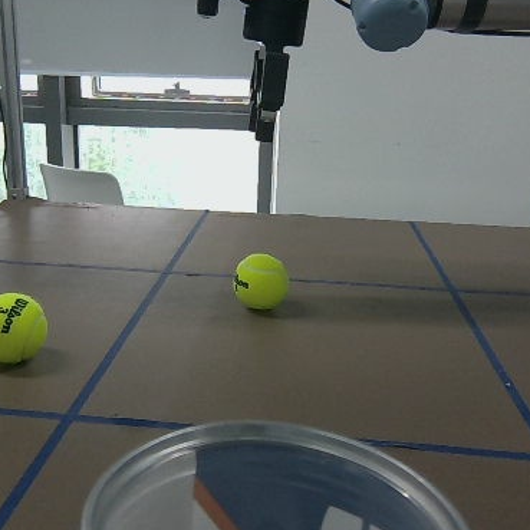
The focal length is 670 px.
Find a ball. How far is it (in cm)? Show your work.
Position in the image: (9, 322)
Opposite edges: (10, 293), (10, 364)
Apparent span = 364 - 293 = 71 px
Physical span ≈ 6.8 cm
Depth = focal length * physical span / apparent span = 670 * 6.8 / 71 = 64.2 cm
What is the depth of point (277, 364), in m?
0.679
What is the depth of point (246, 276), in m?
0.795
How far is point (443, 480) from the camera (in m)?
0.500
